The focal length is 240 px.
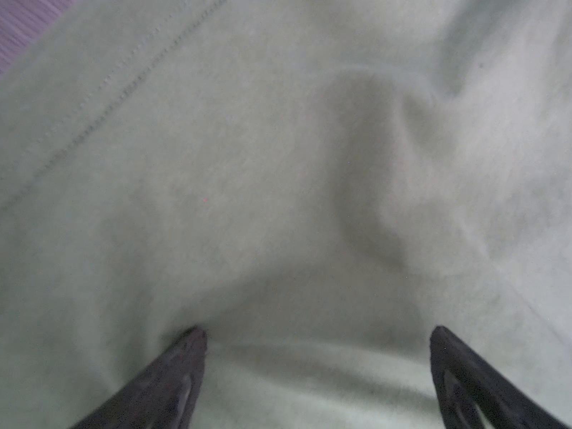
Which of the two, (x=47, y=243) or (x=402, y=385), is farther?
(x=402, y=385)

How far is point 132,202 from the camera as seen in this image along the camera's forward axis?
0.10 m

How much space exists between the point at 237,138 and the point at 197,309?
0.219ft

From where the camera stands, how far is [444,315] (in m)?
0.12

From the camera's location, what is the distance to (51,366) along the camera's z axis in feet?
0.32

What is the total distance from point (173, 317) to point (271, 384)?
0.162 ft

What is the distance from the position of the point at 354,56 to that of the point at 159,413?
14.2 cm

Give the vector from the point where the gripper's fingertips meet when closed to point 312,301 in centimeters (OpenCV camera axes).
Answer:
(0.2, -1.2, 1.3)

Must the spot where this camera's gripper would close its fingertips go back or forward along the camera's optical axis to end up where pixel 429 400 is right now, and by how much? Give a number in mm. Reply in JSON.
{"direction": "forward", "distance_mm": 24}

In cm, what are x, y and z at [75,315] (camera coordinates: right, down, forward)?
(-7.5, 3.4, 9.7)

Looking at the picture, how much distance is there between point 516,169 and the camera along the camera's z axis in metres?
0.10

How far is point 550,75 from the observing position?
0.10 m

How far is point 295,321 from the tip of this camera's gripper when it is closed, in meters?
0.01

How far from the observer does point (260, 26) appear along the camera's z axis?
3.84 inches

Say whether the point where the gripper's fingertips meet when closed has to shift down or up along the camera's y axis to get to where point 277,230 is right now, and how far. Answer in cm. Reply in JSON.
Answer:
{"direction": "up", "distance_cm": 4.2}

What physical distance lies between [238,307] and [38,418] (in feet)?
0.24

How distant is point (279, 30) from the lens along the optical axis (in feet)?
0.32

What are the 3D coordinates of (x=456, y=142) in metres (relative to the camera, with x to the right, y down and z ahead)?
(0.079, -0.031, 0.102)

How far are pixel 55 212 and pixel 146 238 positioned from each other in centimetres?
3.0

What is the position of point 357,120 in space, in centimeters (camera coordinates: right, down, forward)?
(3.2, -3.9, 10.2)

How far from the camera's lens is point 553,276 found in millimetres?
110

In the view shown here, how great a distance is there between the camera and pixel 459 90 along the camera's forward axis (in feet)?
0.33

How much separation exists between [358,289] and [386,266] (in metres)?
0.02
